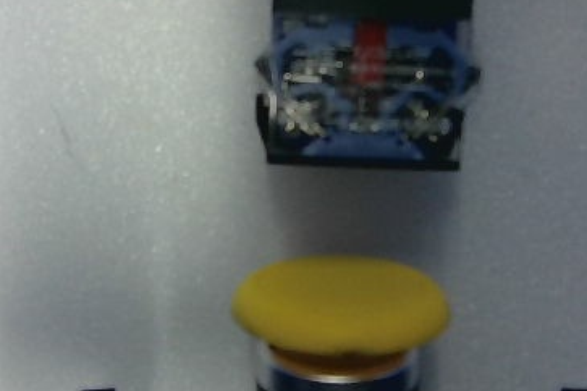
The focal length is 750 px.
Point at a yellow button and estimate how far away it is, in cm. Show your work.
Location: (332, 306)
Endpoints: (233, 305), (447, 305)
Size in the image = 447 − 233 = 214 px
Physical size ≈ 4.0 cm
Distance from the camera = focal length × physical size ÷ size in the image = 750 × 4.0 ÷ 214 = 14.0 cm
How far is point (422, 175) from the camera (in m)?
0.164
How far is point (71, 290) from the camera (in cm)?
16.2
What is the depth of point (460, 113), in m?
0.131
